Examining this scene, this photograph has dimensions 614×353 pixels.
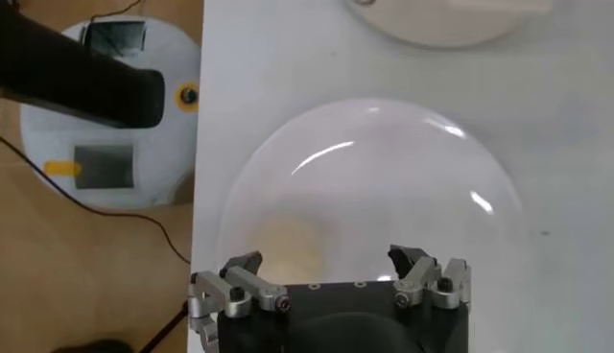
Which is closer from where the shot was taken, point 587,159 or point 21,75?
point 587,159

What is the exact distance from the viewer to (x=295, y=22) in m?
0.38

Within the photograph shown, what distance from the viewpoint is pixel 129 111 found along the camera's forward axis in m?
0.82

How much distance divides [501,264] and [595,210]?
0.425 feet

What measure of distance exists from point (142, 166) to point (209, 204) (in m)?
0.61

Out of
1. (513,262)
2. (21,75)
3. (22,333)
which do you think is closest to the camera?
(513,262)

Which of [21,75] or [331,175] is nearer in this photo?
[331,175]

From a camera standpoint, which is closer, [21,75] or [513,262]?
[513,262]

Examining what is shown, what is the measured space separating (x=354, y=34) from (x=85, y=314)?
3.879 feet

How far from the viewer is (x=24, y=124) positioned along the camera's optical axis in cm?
87.1

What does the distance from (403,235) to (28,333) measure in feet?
4.21

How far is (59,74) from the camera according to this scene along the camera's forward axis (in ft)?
2.16

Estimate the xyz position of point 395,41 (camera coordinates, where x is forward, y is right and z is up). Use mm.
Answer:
(376, 103, 168)

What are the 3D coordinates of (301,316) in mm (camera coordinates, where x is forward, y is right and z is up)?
(141, -3, -60)

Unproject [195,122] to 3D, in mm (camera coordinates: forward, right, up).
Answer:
(859, -311, 164)

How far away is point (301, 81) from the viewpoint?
1.211ft

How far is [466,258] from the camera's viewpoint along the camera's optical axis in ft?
1.11

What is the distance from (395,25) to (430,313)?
0.991ft

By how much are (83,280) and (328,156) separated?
3.579 feet

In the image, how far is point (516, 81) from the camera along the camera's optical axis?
14.63 inches

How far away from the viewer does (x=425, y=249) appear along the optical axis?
340mm

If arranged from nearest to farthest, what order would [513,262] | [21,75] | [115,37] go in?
[513,262]
[21,75]
[115,37]

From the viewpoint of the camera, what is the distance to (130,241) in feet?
3.46
